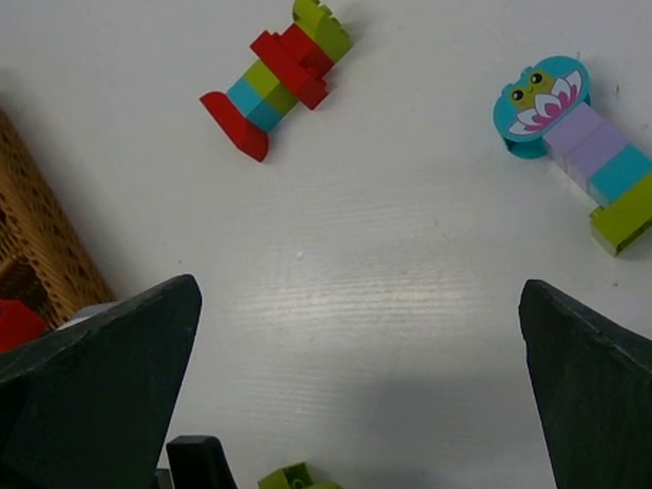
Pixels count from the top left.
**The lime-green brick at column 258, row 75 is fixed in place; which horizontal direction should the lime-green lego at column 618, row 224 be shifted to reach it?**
left

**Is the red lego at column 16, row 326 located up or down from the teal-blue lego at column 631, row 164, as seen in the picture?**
down

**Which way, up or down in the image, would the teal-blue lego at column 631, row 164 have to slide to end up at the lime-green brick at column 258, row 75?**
up

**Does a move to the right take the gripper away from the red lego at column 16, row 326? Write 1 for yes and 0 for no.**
1

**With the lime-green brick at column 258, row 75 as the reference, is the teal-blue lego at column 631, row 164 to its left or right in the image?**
right

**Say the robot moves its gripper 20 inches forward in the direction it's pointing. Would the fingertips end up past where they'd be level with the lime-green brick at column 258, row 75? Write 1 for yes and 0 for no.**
1

